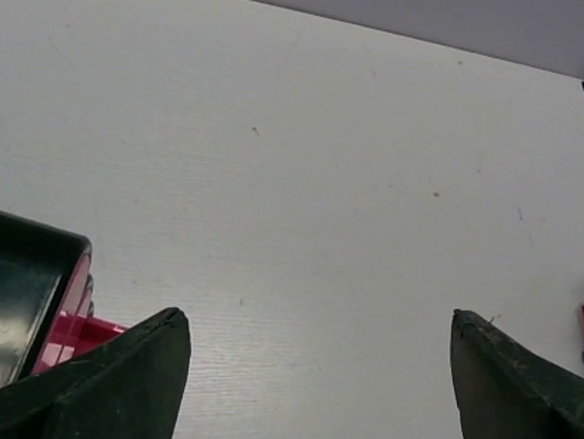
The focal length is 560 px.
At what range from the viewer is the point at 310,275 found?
0.522m

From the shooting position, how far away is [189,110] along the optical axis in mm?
556

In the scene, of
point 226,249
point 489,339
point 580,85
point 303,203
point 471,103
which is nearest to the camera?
point 489,339

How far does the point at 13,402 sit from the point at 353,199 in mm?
499

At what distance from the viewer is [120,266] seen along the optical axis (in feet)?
1.553

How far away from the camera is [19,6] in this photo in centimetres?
54.8

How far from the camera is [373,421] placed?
1.572 feet

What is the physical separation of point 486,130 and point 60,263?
0.541 metres

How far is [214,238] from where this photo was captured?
1.670 ft

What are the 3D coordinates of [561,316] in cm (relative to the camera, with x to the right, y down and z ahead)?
(29.8, 10.7, 59.0)

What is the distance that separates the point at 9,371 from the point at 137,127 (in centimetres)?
31.8

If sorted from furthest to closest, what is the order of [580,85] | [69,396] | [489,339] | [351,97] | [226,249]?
1. [580,85]
2. [351,97]
3. [226,249]
4. [489,339]
5. [69,396]

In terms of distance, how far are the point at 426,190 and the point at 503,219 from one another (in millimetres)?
101

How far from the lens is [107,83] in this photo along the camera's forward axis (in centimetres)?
54.3

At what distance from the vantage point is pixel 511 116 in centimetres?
69.9

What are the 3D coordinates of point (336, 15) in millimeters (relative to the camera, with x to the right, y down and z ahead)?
(53, -236, 665)

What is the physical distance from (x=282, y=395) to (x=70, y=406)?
399 millimetres

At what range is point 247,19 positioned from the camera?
628 mm

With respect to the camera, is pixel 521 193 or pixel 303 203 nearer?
pixel 303 203

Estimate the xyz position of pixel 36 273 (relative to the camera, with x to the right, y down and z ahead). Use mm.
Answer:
(-120, 26, 273)

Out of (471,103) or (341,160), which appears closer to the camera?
(341,160)

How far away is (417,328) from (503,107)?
33.3 centimetres

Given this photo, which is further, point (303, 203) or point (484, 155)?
point (484, 155)
